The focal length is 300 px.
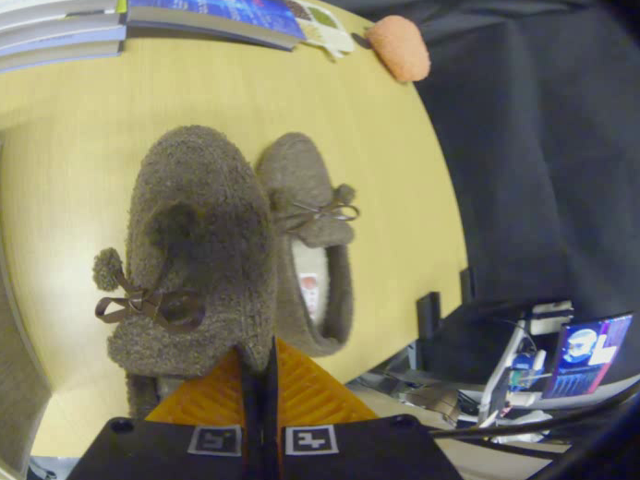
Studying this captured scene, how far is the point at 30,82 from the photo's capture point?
0.151 meters

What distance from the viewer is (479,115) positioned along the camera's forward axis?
2.964 feet

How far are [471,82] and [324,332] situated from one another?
3.629ft

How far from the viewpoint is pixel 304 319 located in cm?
23.9

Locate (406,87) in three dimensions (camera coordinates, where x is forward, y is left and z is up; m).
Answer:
(0.613, -0.223, 0.405)

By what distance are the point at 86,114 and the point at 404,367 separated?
65.82 inches

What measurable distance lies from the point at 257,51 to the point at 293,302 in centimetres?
38.4

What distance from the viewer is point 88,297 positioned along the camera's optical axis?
0.183 meters

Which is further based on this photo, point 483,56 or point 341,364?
point 483,56

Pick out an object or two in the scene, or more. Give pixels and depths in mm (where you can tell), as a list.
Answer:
- fuzzy brown slipper (201, 248): 110 mm
- wooden table (220, 101): 292 mm
- lit screen (585, 354)

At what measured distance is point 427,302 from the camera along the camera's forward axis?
455 millimetres

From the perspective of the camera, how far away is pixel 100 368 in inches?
6.93

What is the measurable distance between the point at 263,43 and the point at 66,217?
1.204 feet

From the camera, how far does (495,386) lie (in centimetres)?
77.8

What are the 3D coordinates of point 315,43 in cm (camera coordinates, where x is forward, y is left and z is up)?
(40.9, -1.1, 37.5)

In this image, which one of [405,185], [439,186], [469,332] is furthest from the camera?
[469,332]

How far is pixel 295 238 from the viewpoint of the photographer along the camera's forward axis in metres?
0.254
